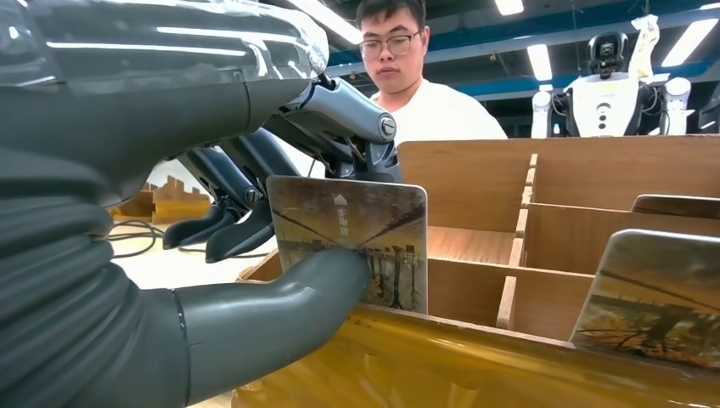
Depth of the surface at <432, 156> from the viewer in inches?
Roughly 10.4 in.
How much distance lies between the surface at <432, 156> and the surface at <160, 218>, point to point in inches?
They're about 31.8 in apart.
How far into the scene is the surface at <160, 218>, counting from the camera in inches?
It's about 34.2 in away.
